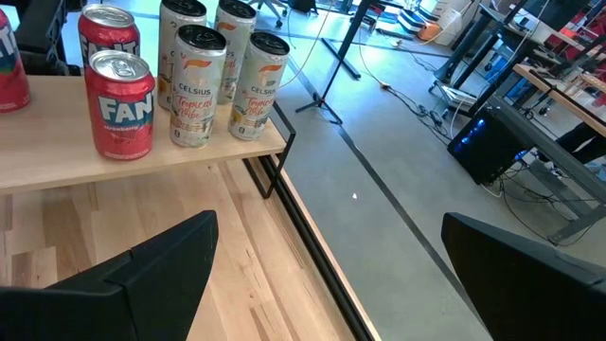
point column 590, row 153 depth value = 2.6 m
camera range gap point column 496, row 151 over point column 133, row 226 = 2.0 m
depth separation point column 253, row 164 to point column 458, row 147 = 2.1 m
